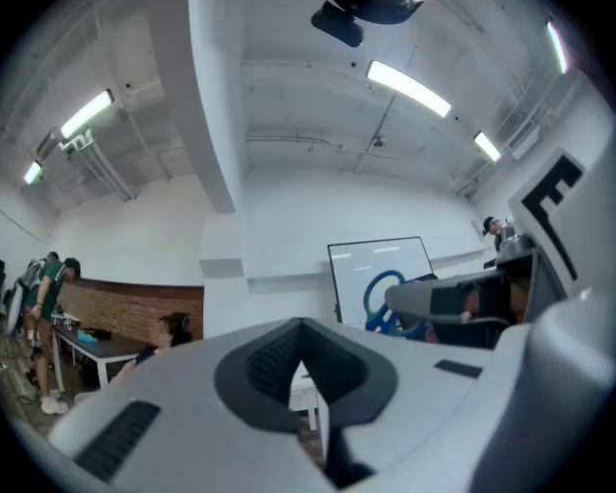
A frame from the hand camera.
The camera is separated from pixel (387,304) by 0.13 meters.
The actual distance between pixel (226,175) and pixel (387,304) is close to 1.42 meters.
For pixel (226,175) versus pixel (346,183), the deeper object is pixel (346,183).
The camera sees pixel (362,168) at a depth of 2.33 meters.
Straight-line distance, pixel (257,174) to pixel (346,183): 1.33 meters.
The difference in camera distance, pixel (302,202) minus pixel (230,177), is 0.65 meters.
The estimated depth of pixel (257,174) from the camera is 1.98 meters.
